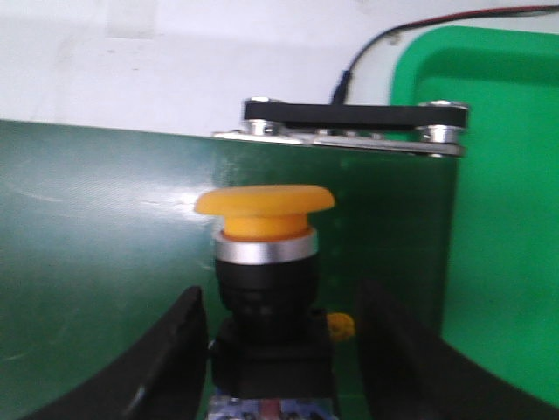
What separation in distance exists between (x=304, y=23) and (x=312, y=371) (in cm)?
24.6

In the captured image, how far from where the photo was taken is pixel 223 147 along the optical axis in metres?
0.21

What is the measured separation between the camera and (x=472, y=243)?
29.2 cm

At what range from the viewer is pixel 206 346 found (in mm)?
83

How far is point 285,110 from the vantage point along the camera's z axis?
238 mm

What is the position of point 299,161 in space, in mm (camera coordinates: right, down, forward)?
(11, -19, 217)

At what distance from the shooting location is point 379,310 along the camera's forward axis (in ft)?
0.33

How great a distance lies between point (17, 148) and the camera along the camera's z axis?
21.0 cm

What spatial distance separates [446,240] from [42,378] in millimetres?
213

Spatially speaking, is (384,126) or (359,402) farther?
(384,126)

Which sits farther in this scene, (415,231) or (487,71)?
(487,71)

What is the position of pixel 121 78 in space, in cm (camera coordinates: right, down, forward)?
(-10.0, -7.8, 28.0)

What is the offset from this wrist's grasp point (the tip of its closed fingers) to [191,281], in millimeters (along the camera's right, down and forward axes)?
(-45, 9, 99)

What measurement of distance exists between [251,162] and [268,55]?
10.4 cm

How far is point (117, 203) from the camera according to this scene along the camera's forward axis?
0.698ft

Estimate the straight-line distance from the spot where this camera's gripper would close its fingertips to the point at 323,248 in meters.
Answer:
0.10

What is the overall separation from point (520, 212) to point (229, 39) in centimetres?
22.7

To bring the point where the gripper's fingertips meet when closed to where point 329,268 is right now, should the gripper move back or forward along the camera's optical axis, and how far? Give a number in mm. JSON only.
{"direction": "forward", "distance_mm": 103}

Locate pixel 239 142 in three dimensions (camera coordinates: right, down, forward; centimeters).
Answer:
(-1.9, -2.9, 21.5)

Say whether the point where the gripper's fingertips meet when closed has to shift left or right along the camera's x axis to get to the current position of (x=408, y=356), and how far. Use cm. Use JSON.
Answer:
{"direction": "right", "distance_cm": 2.1}

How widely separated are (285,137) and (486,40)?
146mm

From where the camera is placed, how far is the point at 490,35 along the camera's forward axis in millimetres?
263

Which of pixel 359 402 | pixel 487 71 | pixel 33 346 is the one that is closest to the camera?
pixel 359 402

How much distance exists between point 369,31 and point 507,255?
17.7cm

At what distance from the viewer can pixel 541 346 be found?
293 millimetres

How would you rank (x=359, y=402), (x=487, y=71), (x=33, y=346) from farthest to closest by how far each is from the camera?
1. (x=487, y=71)
2. (x=33, y=346)
3. (x=359, y=402)

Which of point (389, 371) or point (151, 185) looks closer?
point (389, 371)
